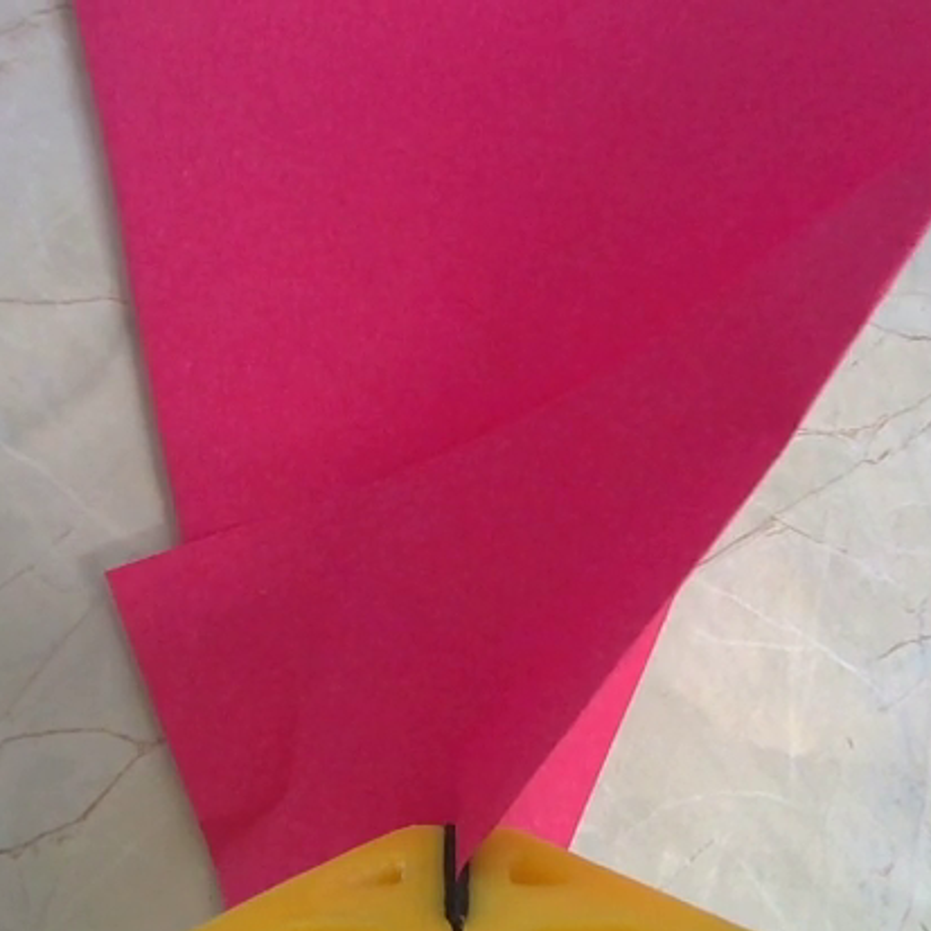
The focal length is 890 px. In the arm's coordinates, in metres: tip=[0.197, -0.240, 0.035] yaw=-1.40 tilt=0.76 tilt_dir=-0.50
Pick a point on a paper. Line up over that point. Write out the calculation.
Paper: at (501, 280)
Where the gripper would land: (377, 844)
Gap right in the image ~ 0.015 m
Gap up in the image ~ 0.074 m
Image right, in the arm's axes = (cos(yaw), sin(yaw)) = (cos(-1.40), sin(-1.40)) = (0.170, -0.985)
Image up, in the arm's axes = (-sin(yaw), cos(yaw)) = (0.985, 0.170)
Move = gap right * image right + gap up * image up = 0.015 * (0.170, -0.985) + 0.074 * (0.985, 0.170) = (0.075, -0.002) m
Target = tip + move = (0.197, -0.240) + (0.075, -0.002) = (0.272, -0.242) m
Distance to move = sqrt(0.075**2 + (-0.002)**2) = 0.075 m
Lined up before moving (within 0.02 m)? 0.075 >= 0.02, so no
